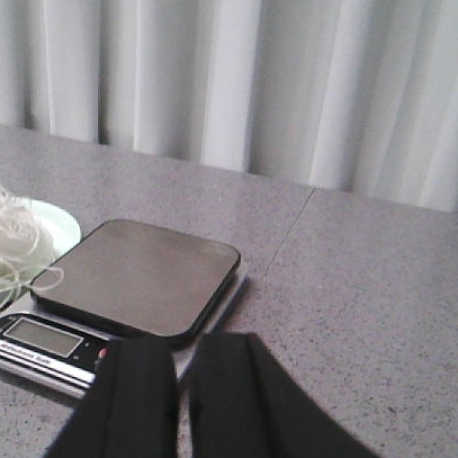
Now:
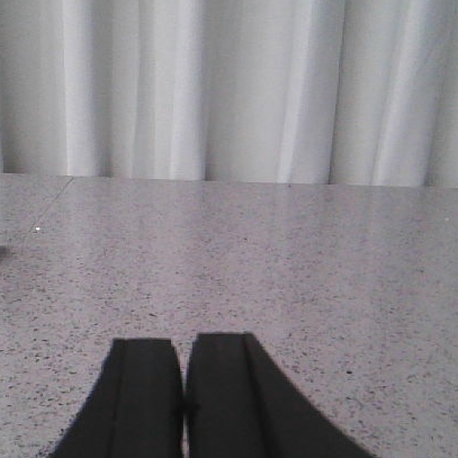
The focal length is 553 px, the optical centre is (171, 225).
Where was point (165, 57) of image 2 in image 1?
[443, 78]
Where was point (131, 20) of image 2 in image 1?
[410, 34]
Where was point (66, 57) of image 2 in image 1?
[332, 72]
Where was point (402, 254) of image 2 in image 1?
out of view
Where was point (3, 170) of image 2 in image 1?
[248, 170]
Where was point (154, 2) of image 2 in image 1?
[443, 17]
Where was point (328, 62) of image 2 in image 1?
out of view
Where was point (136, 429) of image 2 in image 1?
on the gripper
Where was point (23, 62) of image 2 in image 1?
[285, 69]
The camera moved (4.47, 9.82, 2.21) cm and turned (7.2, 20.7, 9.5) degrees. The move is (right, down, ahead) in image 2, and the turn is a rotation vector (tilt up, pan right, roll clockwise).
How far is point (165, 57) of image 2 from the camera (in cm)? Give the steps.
Match in image 1: (443, 78)
Lens distortion: small
Without the rotation = (443, 78) rotated by (-7.2, -20.7, -9.5) degrees = (202, 138)
Parallax in y = 138 - 57 = 81 px
Pixels from centre = 138 - 225 = -87 px
Depth = (focal length * move down - pixels from centre * move ahead) / parallax = (553 * 9.82 - (-87) * 2.21) / 81 = (5430.46 - (-192.27)) / 81 = 5622.73 / 81 = 69.4 cm
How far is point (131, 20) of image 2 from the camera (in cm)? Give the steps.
Match in image 1: (410, 34)
Lens distortion: small
Without the rotation = (410, 34) rotated by (-7.2, -20.7, -9.5) degrees = (168, 103)
Parallax in y = 103 - 20 = 83 px
Pixels from centre = 103 - 225 = -122 px
Depth = (focal length * move down - pixels from centre * move ahead) / parallax = (553 * 9.82 - (-122) * 2.21) / 83 = (5430.46 - (-269.62)) / 83 = 5700.08 / 83 = 68.7 cm
